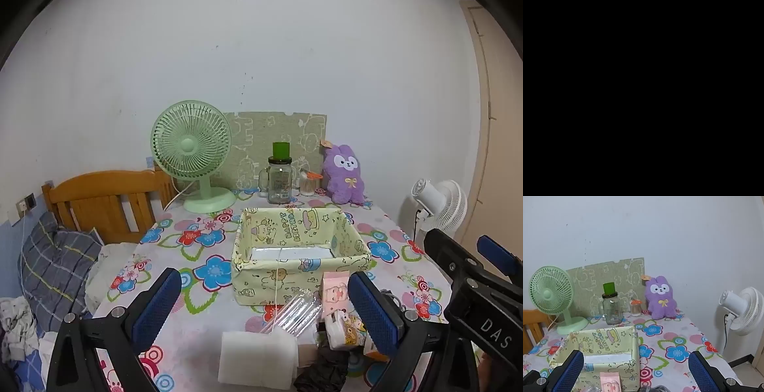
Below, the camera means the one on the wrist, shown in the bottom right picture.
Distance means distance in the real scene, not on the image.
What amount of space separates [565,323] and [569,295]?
202mm

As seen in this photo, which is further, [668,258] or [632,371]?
[668,258]

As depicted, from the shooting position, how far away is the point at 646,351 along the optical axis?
40.9cm

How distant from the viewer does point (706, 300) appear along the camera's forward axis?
0.809 m

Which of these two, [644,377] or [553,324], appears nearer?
[644,377]

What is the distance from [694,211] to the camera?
681 millimetres

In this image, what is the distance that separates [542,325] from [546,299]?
392 millimetres

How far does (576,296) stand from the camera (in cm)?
71.4

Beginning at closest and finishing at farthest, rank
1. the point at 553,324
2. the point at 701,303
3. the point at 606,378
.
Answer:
1. the point at 606,378
2. the point at 553,324
3. the point at 701,303

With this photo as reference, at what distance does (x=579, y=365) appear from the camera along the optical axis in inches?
3.56

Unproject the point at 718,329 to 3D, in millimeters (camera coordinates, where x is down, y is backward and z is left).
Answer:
(231, -872, -540)

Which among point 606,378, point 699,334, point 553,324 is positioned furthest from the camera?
point 553,324

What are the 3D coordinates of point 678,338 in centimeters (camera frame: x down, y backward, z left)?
(15.3, -46.6, -12.6)

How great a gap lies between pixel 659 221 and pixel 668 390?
29.16 inches

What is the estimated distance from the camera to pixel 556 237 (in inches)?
24.46

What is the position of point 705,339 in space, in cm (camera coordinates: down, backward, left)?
(15.2, -43.7, -22.2)

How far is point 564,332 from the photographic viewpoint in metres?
0.561

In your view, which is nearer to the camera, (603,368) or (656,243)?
(603,368)

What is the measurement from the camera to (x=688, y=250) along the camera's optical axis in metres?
0.730

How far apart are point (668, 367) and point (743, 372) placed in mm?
1222

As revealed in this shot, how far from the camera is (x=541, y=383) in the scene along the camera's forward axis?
0.166ft

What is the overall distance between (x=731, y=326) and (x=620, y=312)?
0.630m

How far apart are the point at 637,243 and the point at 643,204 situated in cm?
23.6
